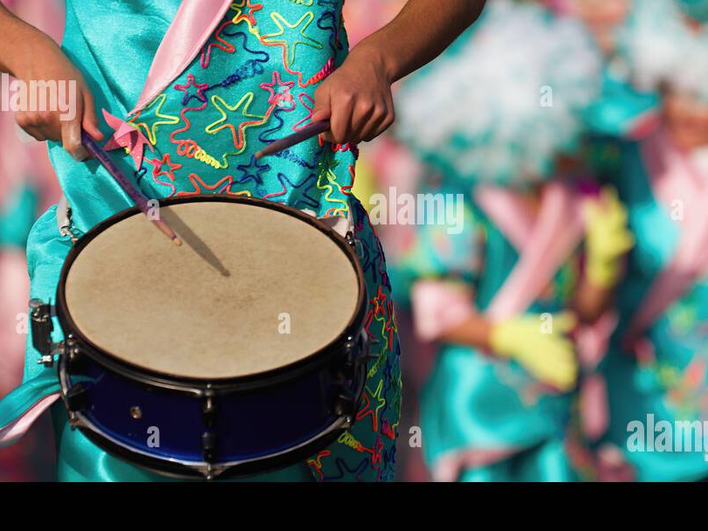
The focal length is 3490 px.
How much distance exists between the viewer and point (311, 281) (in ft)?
14.3

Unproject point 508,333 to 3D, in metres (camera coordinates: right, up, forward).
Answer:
(0.44, -0.19, 10.01)

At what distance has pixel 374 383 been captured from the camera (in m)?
4.77

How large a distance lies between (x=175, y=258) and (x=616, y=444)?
596 centimetres

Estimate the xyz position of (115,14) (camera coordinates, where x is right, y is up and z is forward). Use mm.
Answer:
(-316, 332, 4622)

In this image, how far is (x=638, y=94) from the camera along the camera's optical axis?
10.5 metres

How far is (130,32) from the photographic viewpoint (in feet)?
15.1

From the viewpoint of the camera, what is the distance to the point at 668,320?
1016cm

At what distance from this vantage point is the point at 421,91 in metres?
10.3

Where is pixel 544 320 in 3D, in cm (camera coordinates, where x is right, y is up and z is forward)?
(55, -16, 1003)

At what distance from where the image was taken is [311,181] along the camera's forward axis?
15.6ft

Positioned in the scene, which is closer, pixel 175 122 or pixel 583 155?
pixel 175 122

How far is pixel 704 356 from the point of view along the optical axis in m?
10.1

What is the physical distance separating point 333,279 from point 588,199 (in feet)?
19.3

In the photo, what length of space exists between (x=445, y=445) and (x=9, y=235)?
1.66 metres

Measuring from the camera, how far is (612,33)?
1066 cm

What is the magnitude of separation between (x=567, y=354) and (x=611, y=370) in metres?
0.27

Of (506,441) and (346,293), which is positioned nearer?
(346,293)

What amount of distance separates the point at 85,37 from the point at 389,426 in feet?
2.37

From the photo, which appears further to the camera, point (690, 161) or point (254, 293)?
point (690, 161)

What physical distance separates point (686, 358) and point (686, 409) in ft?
0.49
